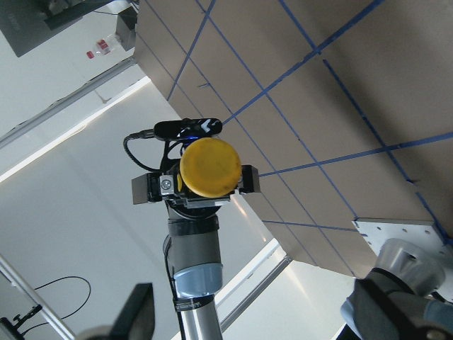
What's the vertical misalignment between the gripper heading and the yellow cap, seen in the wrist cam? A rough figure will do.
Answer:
Up 2 in.
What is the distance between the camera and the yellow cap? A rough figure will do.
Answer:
12 in.
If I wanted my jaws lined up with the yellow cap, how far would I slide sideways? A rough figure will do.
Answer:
Left 1 in.
